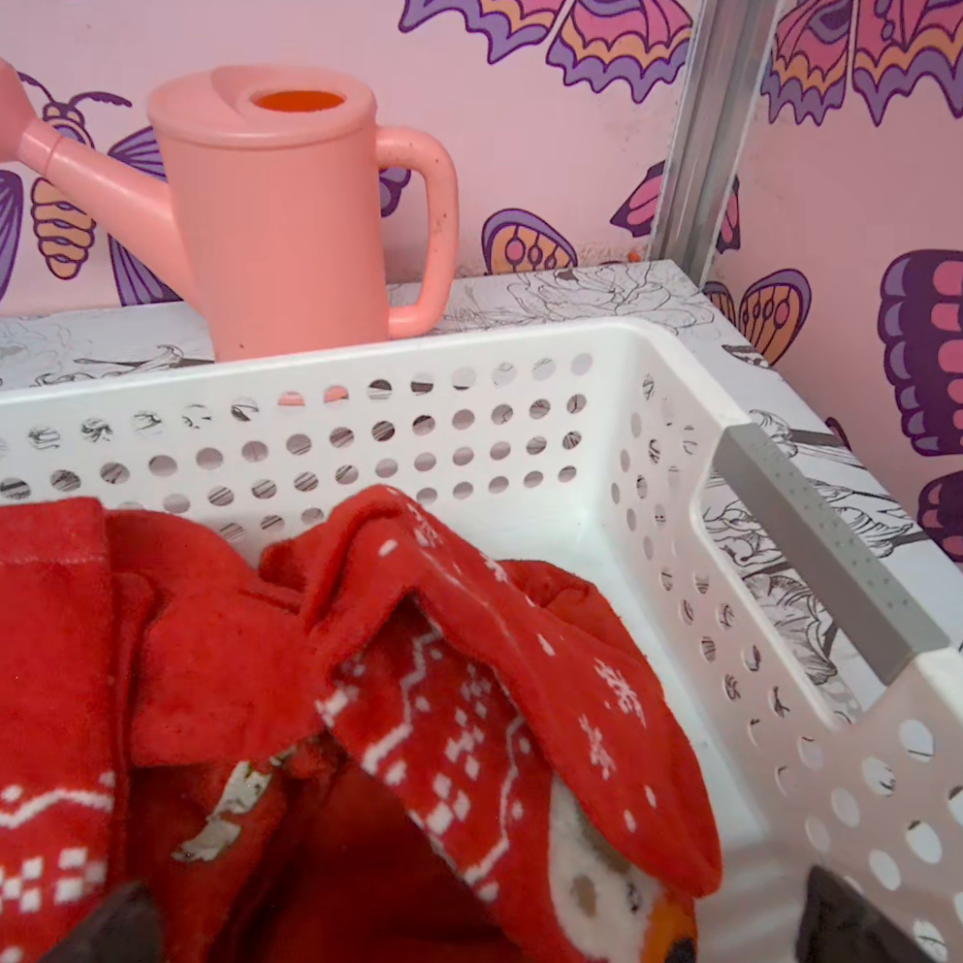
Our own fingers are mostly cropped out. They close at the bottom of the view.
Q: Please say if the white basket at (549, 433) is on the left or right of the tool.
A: right
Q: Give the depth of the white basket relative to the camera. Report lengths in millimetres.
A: 256 mm
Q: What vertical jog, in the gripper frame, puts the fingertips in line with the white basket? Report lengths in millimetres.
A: up by 10 mm
